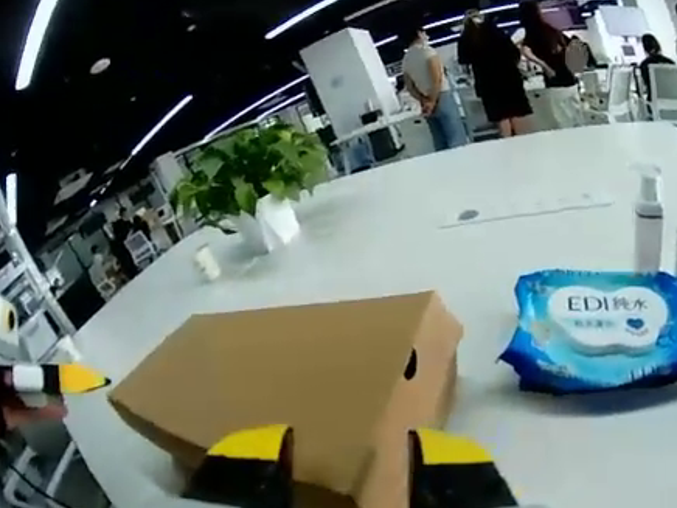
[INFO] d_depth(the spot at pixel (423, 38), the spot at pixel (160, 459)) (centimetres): 197.0
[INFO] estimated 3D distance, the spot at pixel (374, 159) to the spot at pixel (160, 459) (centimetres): 443.0
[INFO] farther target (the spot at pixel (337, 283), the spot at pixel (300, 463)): spot at pixel (337, 283)
